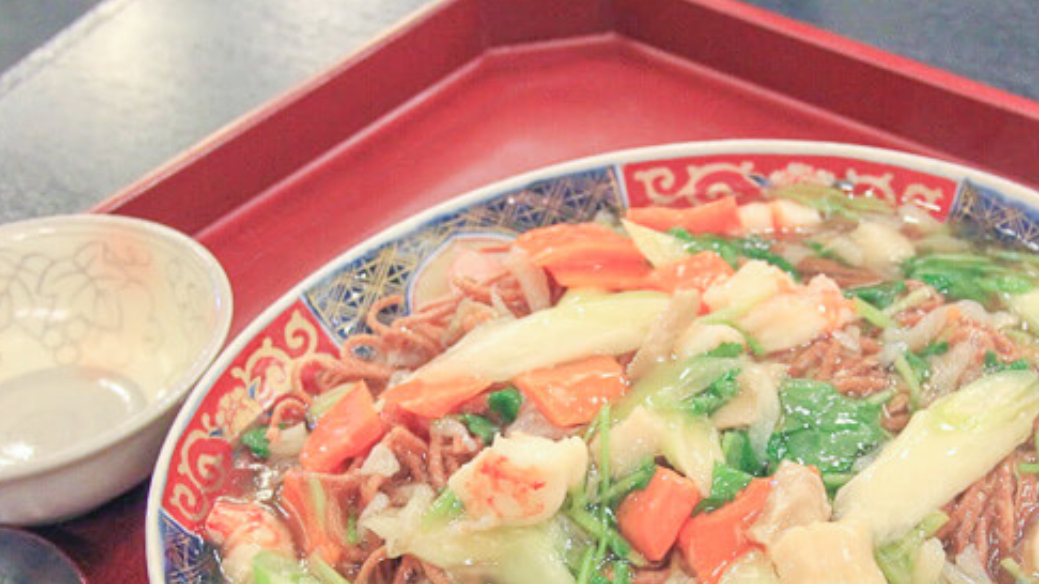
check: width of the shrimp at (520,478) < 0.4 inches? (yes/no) no
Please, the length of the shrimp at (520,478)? 1.2 inches
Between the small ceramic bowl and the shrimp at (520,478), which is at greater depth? the small ceramic bowl
